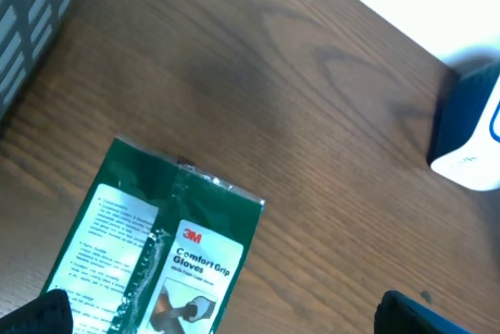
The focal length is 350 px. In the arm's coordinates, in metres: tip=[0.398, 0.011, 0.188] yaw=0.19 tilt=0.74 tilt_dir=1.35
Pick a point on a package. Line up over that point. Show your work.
Package: at (149, 262)
Going straight down, the gripper lands at: (135, 277)
Offset right in the image: about 0.009 m
Offset up in the image: about 0.010 m
Image right, in the arm's axes = (cos(yaw), sin(yaw)) = (cos(0.19), sin(0.19)) = (0.982, 0.189)
Image up, in the arm's axes = (-sin(yaw), cos(yaw)) = (-0.189, 0.982)
Move = offset right * image right + offset up * image up = 0.009 * (0.982, 0.189) + 0.010 * (-0.189, 0.982) = (0.007, 0.012) m
New position = tip + move = (0.398, 0.011) + (0.007, 0.012) = (0.405, 0.023) m
Length of the move = sqrt(0.007^2 + 0.012^2) = 0.014 m
Already lined up (within 0.02 m)? 0.014 < 0.02, so yes
